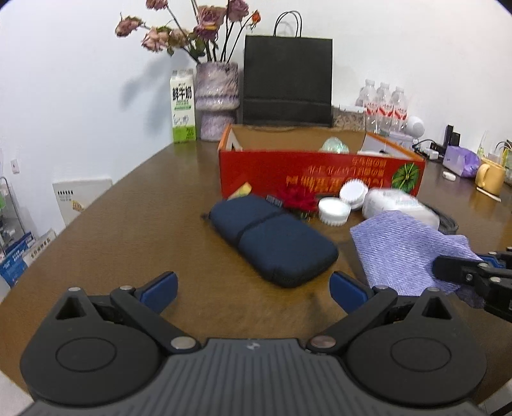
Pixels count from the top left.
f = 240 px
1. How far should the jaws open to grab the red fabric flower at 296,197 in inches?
2.0 inches.
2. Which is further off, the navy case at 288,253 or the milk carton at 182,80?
The milk carton.
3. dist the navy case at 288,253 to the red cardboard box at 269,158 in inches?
5.9 inches.
